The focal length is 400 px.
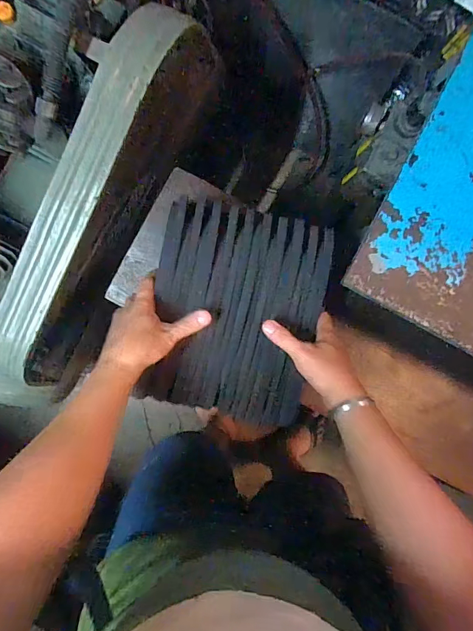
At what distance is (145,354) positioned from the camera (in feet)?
1.55

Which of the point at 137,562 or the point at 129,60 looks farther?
the point at 129,60

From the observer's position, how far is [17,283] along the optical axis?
1.909 ft

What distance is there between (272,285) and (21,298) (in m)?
0.36

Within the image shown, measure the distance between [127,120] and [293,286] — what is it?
31.7 cm

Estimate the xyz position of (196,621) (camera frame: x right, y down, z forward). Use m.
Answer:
(-0.028, 0.218, 0.286)

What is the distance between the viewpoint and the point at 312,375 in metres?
0.50

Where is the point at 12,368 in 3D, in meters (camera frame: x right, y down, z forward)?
(-0.340, 0.081, 0.611)

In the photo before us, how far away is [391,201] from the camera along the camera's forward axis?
516mm

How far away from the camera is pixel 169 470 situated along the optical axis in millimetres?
522

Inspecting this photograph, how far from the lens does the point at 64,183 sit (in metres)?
0.56

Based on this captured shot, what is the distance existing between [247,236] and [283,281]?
7.9cm

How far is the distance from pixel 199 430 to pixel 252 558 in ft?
0.54

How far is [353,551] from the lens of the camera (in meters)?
0.43

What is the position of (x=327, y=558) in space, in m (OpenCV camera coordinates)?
(0.100, 0.267, 0.441)

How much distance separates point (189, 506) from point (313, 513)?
6.04 inches

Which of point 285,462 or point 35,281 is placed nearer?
point 285,462

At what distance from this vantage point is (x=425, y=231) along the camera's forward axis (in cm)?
52.1

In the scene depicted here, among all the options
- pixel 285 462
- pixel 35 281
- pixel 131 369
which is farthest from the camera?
pixel 35 281

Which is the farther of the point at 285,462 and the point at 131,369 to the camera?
the point at 285,462

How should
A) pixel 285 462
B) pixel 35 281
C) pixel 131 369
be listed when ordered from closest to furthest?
pixel 131 369
pixel 285 462
pixel 35 281

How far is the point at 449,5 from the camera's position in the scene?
82.6 cm

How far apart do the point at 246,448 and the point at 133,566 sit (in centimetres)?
18.6
